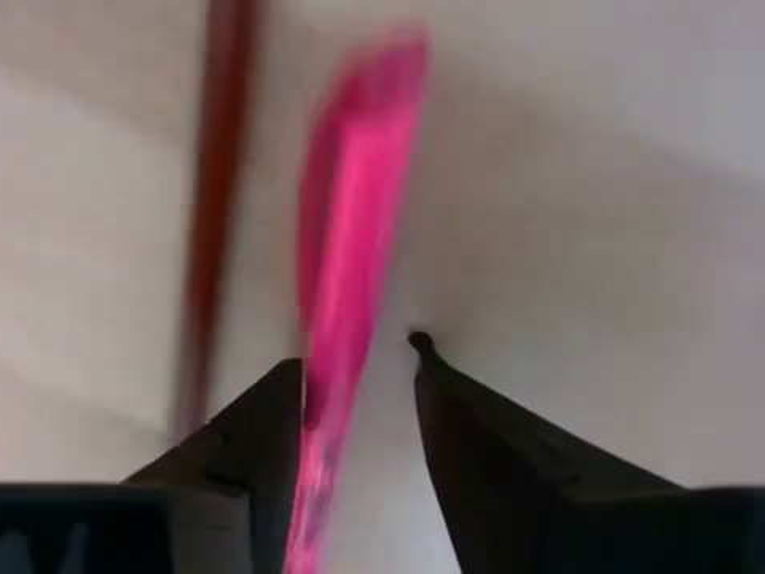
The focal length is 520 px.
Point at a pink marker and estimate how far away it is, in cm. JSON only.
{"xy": [359, 153], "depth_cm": 8.4}
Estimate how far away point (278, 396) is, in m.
0.08
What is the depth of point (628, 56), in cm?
7.2
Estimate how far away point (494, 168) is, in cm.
8.1
